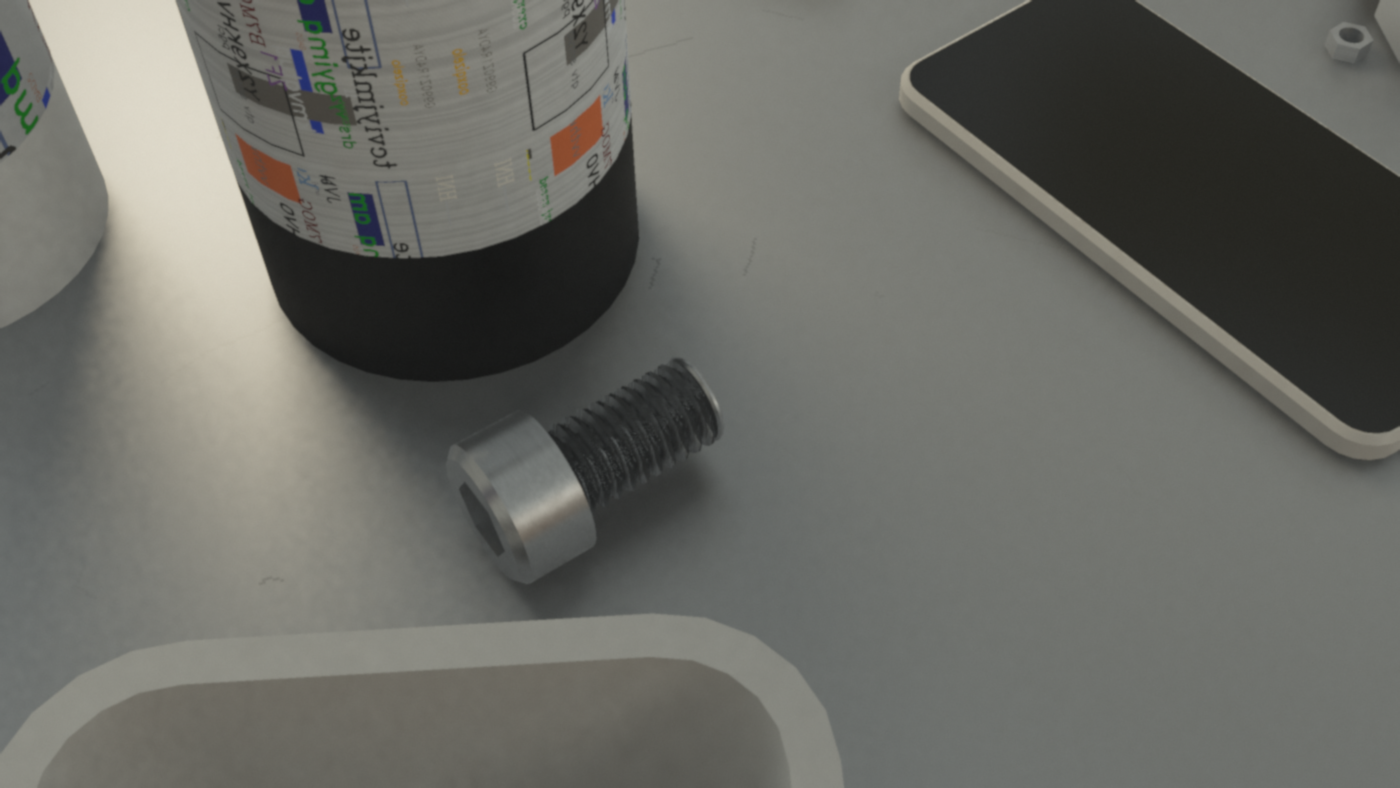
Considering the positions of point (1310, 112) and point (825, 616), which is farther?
point (1310, 112)

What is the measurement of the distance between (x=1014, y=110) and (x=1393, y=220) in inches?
3.59

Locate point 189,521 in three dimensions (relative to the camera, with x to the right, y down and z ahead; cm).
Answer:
(-10.6, 2.6, 32.7)

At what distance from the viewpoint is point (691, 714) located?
0.720 feet

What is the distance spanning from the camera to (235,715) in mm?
214

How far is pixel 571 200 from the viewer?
325mm

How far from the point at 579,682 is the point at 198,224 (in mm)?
214

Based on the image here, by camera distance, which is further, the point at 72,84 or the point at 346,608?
the point at 72,84

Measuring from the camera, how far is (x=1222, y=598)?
12.30 inches

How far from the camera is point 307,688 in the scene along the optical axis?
209mm

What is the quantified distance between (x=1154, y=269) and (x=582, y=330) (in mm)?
130

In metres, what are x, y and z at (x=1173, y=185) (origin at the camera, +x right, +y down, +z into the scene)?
(0.112, -0.049, 0.373)

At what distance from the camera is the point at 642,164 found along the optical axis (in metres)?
0.391

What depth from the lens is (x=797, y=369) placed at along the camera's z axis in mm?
350

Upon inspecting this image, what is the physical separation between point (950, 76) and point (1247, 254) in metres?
0.087

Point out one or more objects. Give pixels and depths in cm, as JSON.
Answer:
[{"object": "nut", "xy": [1348, 42], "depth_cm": 40.8}]

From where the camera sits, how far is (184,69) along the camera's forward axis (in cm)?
41.6

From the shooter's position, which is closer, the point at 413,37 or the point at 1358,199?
the point at 413,37
